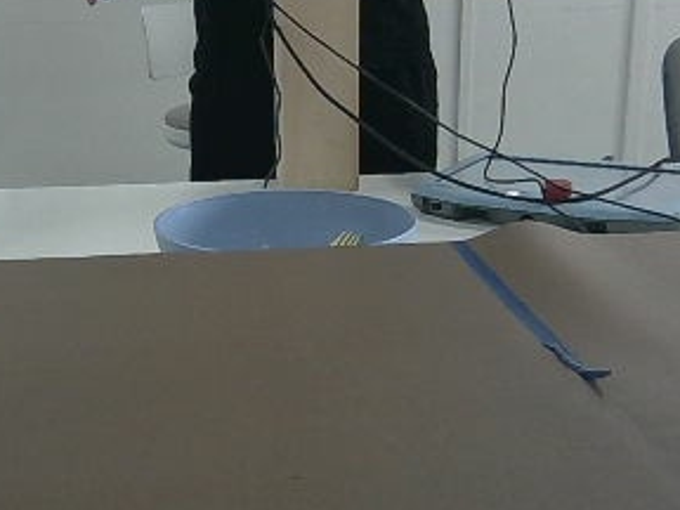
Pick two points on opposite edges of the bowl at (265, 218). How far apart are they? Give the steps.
Actual span ≈ 19.6 cm
Opposite edges: (154, 222), (411, 215)
Span in pixels = sqrt((411 - 154)^2 + (222 - 215)^2) = 257 px
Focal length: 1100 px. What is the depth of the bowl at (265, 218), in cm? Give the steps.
Distance = focal length * actual span / span in pixels = 1100 * 19.6 / 257 = 83.9 cm
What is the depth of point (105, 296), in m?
0.64
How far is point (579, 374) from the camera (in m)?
0.52
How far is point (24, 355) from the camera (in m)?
0.55
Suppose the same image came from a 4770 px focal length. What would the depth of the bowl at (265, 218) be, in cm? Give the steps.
Distance = focal length * actual span / span in pixels = 4770 * 19.6 / 257 = 363.8 cm
